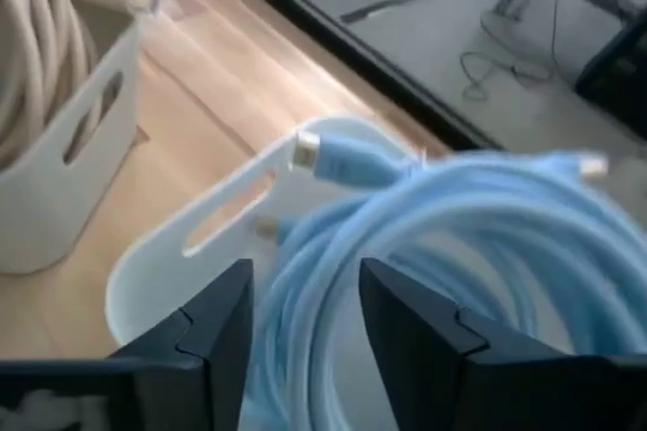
fingertips—the white bin at x=1, y=223 distance, in cm? Return JSON. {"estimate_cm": 13.0}
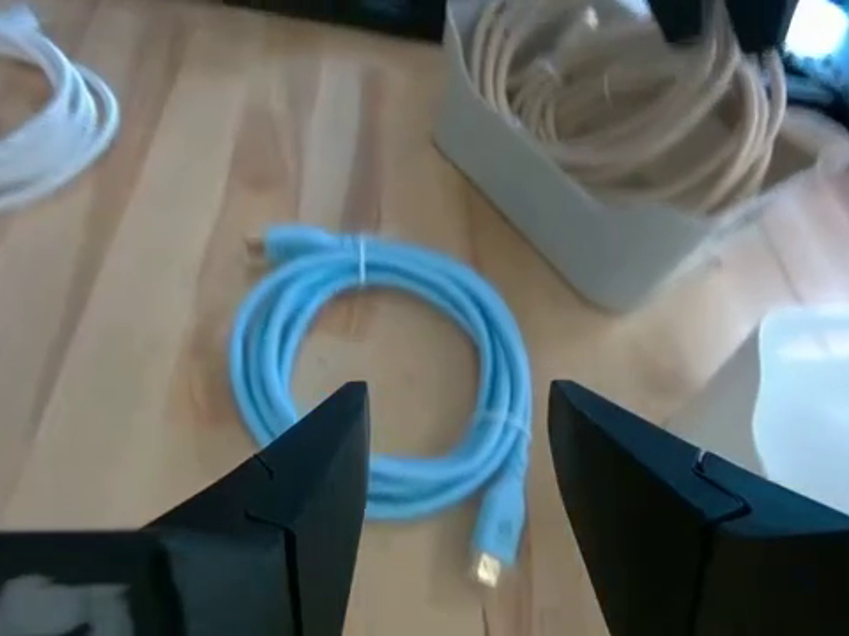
fingertips—the white bin at x=839, y=407 distance, in cm? Return JSON. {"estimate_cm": 28.3}
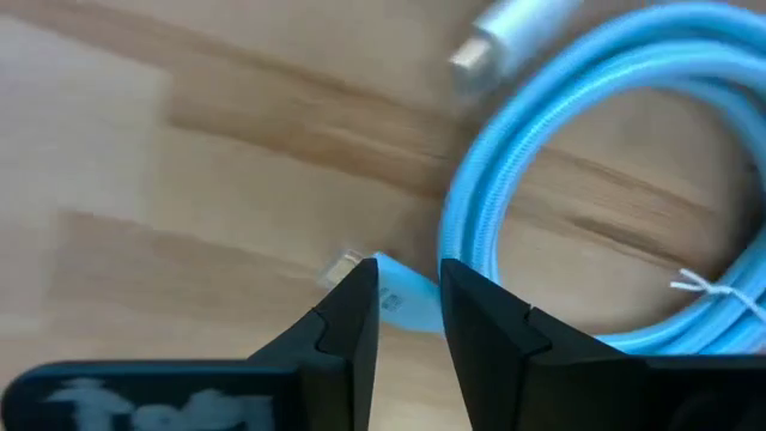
fingertips—the light blue coil distance, in cm? Return JSON. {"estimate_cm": 9.8}
